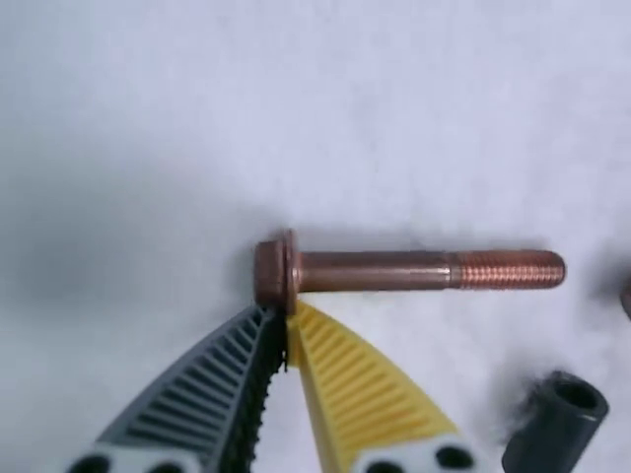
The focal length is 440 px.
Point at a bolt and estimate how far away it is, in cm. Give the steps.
Location: (413, 269)
Edge pixels: (253, 270), (566, 270)
Span in pixels = 566 − 253 = 313 px
True span ≈ 7.8 cm
Distance = focal length × true span ÷ span in pixels = 440 × 7.8 ÷ 313 = 11.0 cm
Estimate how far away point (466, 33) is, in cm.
9.2
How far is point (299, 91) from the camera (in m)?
0.098
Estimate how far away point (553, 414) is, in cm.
12.1
